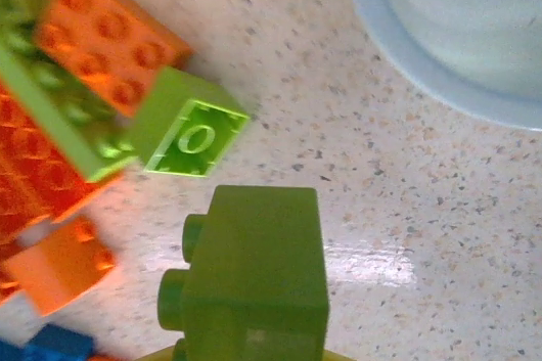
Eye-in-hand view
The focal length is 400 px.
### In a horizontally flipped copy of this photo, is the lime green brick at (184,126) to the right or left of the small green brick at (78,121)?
left

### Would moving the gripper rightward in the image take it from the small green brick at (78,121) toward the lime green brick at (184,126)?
yes

